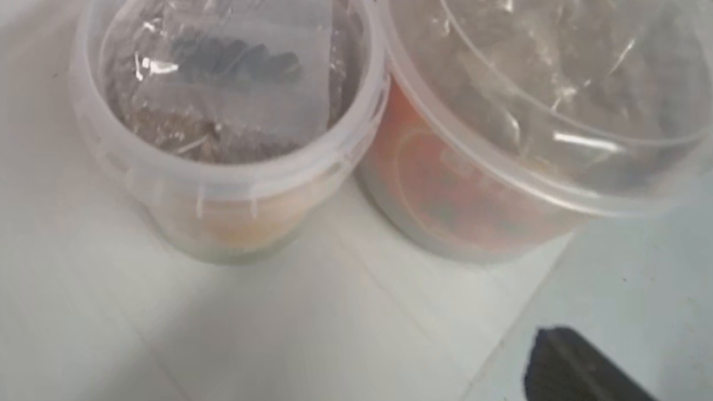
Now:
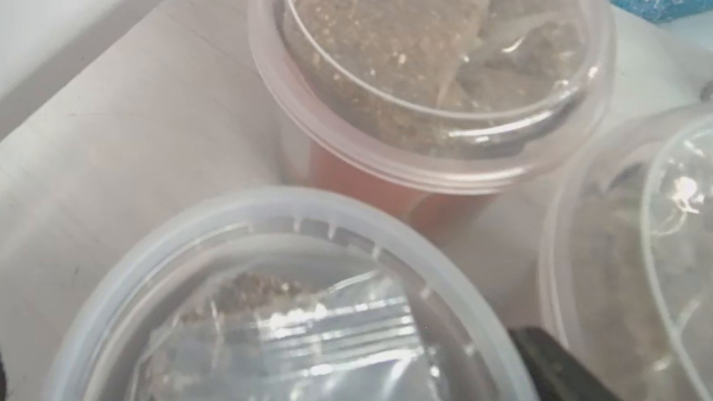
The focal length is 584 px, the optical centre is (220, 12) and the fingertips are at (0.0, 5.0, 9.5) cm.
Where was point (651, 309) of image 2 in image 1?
out of view
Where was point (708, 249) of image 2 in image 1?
out of view
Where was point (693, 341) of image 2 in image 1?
[459, 9]
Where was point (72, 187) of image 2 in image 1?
out of view
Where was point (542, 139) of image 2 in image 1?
out of view
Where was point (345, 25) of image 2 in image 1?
out of view
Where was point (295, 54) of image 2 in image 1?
out of view
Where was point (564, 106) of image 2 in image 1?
out of view
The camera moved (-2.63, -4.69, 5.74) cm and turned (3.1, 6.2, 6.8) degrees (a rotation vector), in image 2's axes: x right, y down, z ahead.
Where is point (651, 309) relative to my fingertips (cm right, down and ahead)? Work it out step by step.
In image 1: out of view, so can't triangulate
Depth by eye: about 8.7 cm
Right of the camera: about 6.4 cm
Down from the camera: about 4.1 cm
Offset = (right, down, depth) - fingertips = (6.4, 4.1, 8.7) - (0.0, 5.0, 9.5) = (6.4, -0.9, -0.8) cm
Would the fingertips close on that exact spot? no
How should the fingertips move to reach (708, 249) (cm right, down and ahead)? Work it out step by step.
In image 1: out of view, so can't triangulate
Depth by eye: about 9.4 cm
Right of the camera: about 7.9 cm
Down from the camera: about 3.6 cm
Offset = (right, down, depth) - fingertips = (7.9, 3.6, 9.4) - (0.0, 5.0, 9.5) = (7.9, -1.4, -0.1) cm
Would the fingertips close on that exact spot? no
